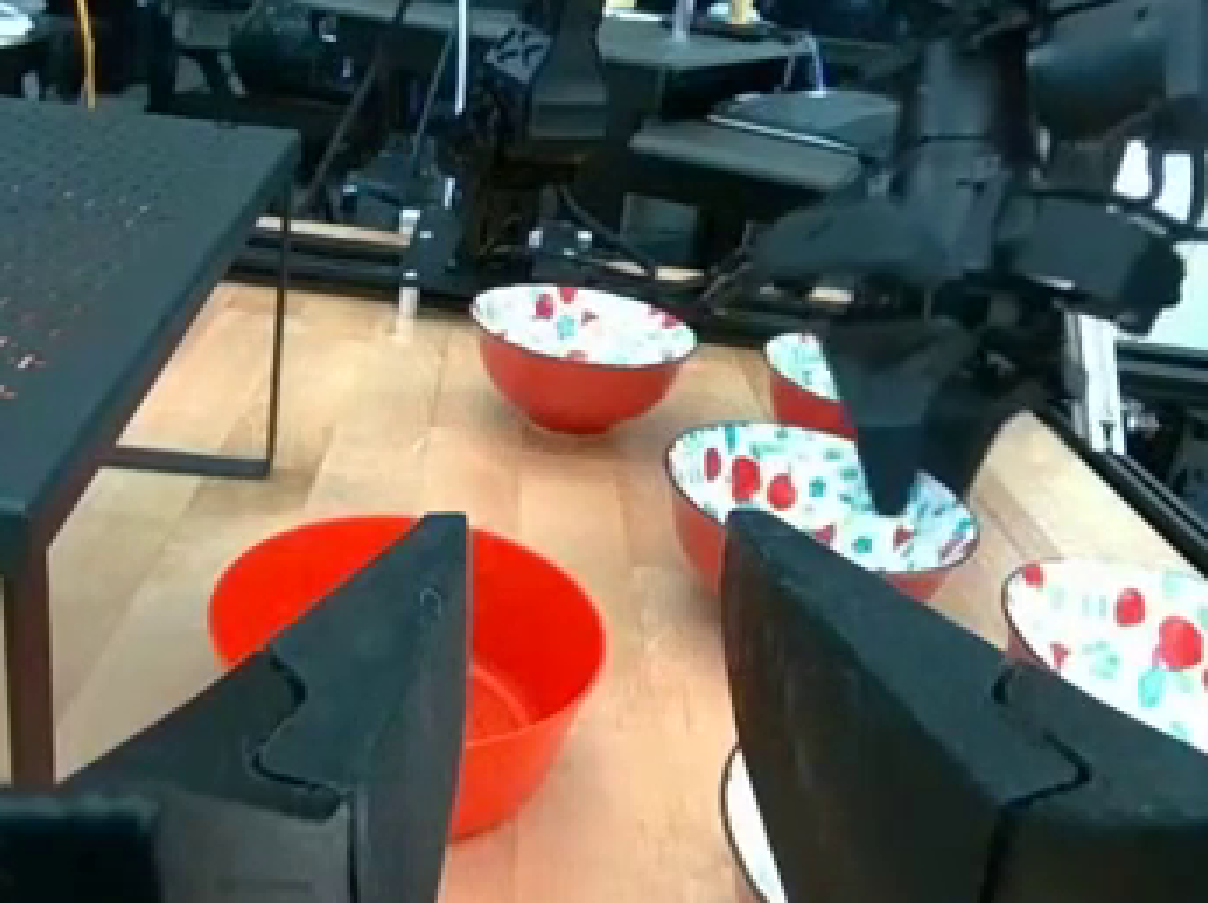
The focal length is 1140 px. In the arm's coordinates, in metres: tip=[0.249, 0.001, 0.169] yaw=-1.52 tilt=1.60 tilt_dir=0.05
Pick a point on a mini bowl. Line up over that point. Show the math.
Mini bowl: at (554, 362)
Spot straight below the gripper: (529, 819)
Offset right in the picture ≈ 0.046 m
Offset up in the picture ≈ 0.425 m
Picture right, in the arm's axes = (cos(yaw), sin(yaw)) = (cos(-1.52), sin(-1.52)) = (0.051, -0.999)
Picture up, in the arm's axes = (-sin(yaw), cos(yaw)) = (0.999, 0.051)
Move = offset right * picture right + offset up * picture up = 0.046 * (0.051, -0.999) + 0.425 * (0.999, 0.051) = (0.427, -0.024) m
Goal = tip + move = (0.249, 0.001) + (0.427, -0.024) = (0.676, -0.023) m
Length of the move = sqrt(0.427^2 + (-0.024)^2) = 0.428 m
Lined up before the move (within 0.02 m)? 0.428 >= 0.02, so no
